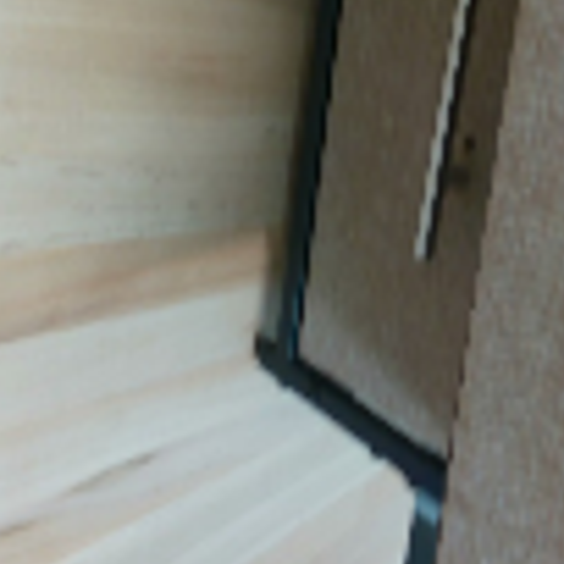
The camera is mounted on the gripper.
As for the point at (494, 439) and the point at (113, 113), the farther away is the point at (113, 113).
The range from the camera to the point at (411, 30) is 41.2 cm.
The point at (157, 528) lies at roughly 45.7 cm from the camera.
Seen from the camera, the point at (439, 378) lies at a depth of 40.9 cm.
